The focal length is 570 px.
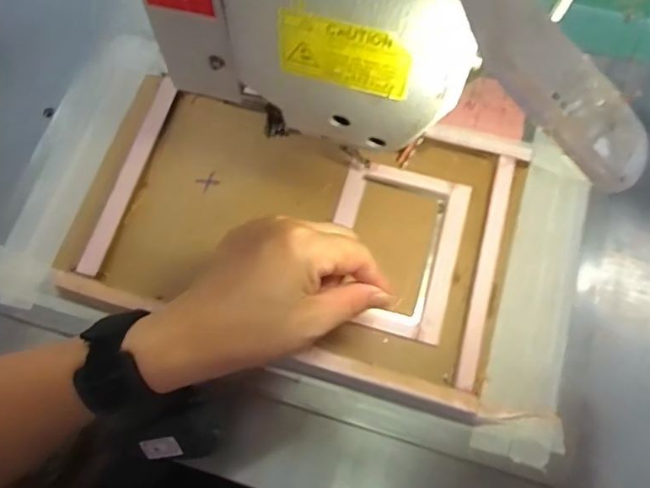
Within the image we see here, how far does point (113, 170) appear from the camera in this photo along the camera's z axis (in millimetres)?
437

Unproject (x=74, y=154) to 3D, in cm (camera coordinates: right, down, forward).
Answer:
(-19.6, -7.0, 43.8)

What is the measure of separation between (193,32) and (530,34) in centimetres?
15.8

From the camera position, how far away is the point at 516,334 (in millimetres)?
392

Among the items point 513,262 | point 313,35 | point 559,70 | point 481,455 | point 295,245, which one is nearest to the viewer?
point 559,70

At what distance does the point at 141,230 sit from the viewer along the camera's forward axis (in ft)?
1.37

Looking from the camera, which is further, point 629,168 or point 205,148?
point 205,148

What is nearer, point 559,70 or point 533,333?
point 559,70

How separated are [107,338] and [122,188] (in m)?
0.15

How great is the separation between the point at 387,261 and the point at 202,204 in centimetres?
14.6

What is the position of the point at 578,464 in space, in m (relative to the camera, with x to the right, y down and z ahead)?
(0.210, 0.183, 0.481)

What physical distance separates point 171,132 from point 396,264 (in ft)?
0.67

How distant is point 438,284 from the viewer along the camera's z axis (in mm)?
407

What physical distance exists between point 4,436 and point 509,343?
0.32 meters

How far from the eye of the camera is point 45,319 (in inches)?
15.55

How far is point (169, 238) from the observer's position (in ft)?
1.37

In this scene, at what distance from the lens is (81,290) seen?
0.39 meters

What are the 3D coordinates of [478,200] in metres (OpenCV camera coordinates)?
(0.114, -0.032, 0.426)

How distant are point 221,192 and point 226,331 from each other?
167 millimetres

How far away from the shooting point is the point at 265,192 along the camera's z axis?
0.44 meters

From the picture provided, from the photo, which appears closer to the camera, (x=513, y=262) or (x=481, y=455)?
(x=481, y=455)

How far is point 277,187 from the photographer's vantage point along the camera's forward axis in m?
0.44

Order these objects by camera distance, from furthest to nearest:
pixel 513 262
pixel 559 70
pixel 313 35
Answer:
1. pixel 513 262
2. pixel 313 35
3. pixel 559 70
